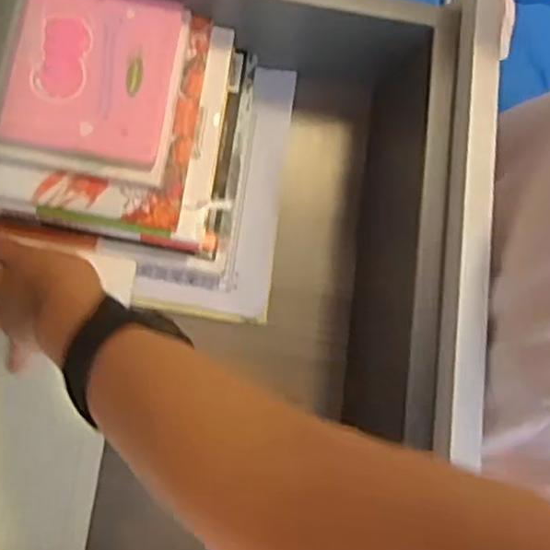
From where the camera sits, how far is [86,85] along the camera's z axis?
477mm

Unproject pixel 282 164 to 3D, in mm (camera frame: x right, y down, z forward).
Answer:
(5, -94, 603)

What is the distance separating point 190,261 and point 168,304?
0.042 metres

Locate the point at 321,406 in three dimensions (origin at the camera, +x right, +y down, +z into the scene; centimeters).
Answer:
(3.0, 9.6, 57.9)

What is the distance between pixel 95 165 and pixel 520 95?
497mm

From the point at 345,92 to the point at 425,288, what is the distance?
7.60 inches

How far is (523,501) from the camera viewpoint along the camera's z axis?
0.227m

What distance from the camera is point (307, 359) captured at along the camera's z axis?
589 mm

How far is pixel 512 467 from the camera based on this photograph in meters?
0.443

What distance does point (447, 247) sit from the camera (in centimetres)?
52.2

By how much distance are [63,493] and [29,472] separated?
0.093ft

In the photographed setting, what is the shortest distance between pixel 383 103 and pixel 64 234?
0.966 ft

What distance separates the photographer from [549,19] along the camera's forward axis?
816mm

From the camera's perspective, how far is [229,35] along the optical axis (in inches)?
20.95

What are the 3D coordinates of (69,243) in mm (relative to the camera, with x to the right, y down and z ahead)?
(-154, -23, 519)

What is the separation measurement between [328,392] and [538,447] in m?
0.191

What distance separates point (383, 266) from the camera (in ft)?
2.047

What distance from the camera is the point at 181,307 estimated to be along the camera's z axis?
0.565m
